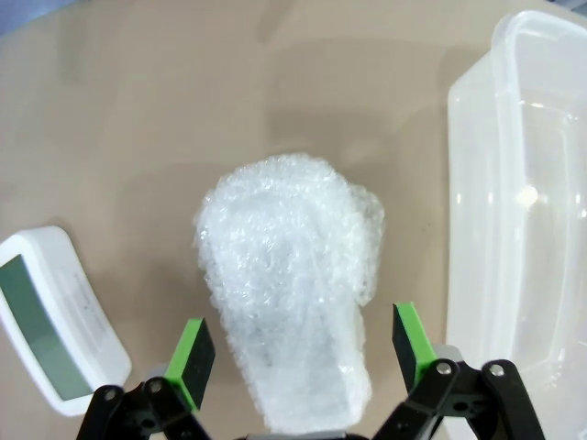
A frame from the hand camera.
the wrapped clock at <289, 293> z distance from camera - 0.15 m
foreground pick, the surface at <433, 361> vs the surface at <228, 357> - the surface at <433, 361>
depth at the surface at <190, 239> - 0.22 m
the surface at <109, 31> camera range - 0.20 m
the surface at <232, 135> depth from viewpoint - 0.21 m
